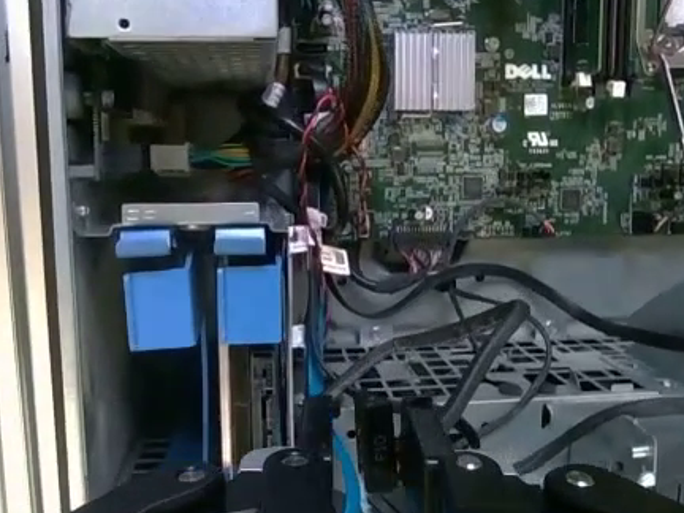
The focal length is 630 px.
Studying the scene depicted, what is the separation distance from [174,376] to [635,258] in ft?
0.92

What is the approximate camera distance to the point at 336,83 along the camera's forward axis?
1.085ft

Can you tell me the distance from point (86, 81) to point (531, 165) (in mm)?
247

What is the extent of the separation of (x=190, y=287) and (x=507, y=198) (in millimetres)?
213

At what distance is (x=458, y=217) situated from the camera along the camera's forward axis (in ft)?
1.16

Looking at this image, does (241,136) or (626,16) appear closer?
(241,136)

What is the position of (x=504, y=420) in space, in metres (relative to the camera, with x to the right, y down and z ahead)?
(0.073, 0.074, 0.288)

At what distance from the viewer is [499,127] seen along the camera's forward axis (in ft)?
1.12

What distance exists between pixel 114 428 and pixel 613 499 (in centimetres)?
20.4

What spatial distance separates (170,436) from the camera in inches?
11.53

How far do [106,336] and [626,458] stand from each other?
0.20m

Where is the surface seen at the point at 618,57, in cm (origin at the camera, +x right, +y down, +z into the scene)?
(14.9, -10.8, 33.9)

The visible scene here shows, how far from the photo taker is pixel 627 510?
0.316 ft

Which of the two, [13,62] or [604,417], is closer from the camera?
[604,417]

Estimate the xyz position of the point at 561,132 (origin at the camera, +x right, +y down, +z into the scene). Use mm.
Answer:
(124, -71, 356)

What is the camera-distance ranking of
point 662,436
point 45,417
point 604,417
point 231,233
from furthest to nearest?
1. point 45,417
2. point 662,436
3. point 604,417
4. point 231,233

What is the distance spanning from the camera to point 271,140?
28.6 cm

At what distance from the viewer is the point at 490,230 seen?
1.180ft

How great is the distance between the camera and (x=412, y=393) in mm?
301

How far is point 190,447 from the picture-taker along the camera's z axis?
28.1 cm

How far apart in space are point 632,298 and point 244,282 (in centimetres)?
28.1

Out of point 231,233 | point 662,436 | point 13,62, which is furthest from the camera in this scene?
point 13,62
